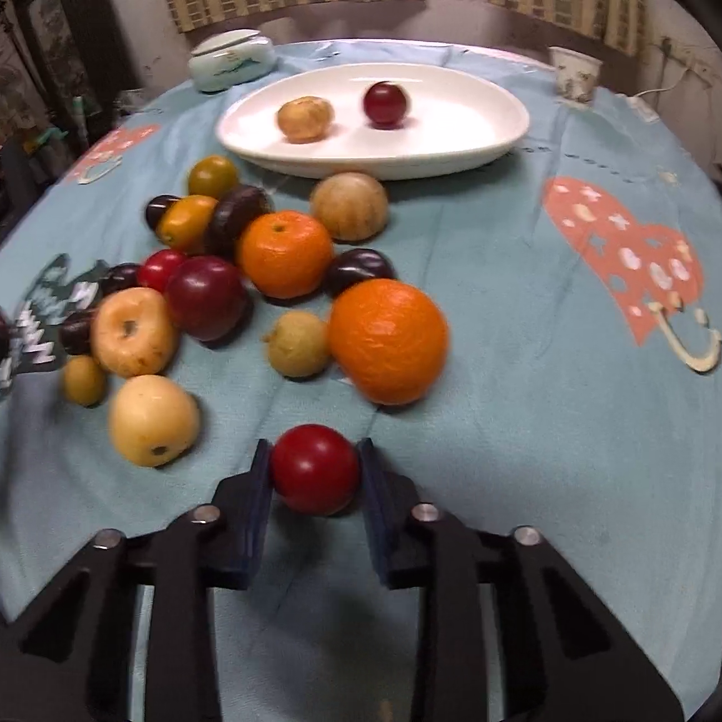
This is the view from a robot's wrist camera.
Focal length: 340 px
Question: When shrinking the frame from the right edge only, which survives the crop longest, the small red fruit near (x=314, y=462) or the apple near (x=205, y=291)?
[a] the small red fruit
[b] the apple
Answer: b

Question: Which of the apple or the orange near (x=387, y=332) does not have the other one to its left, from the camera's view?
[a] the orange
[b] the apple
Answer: b

